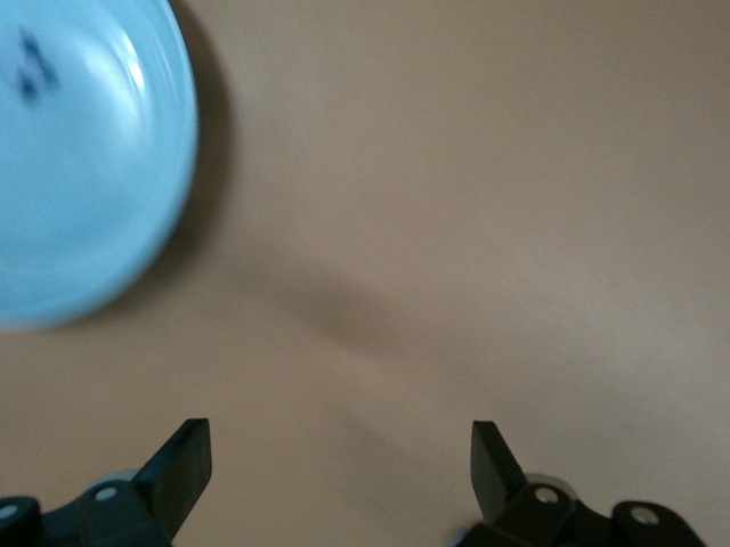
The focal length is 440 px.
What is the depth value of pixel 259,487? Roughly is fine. I'd say 246 millimeters.
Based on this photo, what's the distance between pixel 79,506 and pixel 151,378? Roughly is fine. It comes to 147 millimeters.
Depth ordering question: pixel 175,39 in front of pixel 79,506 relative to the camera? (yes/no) no
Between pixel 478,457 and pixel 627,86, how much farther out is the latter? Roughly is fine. That's about 75 millimeters.
